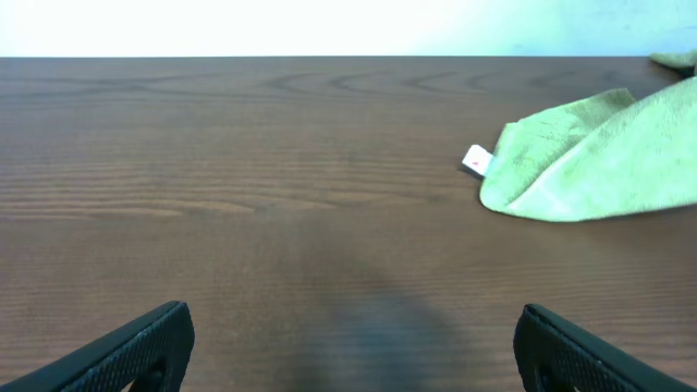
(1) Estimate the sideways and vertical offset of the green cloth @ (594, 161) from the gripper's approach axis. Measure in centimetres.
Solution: 21.2cm right; 3.5cm down
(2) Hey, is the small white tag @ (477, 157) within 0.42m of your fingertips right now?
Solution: yes
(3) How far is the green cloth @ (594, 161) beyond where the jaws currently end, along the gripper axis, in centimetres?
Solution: 21.8cm
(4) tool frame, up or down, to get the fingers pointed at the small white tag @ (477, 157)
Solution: down
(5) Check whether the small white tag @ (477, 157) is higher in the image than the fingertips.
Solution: yes
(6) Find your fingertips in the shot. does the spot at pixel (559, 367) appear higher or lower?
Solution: lower
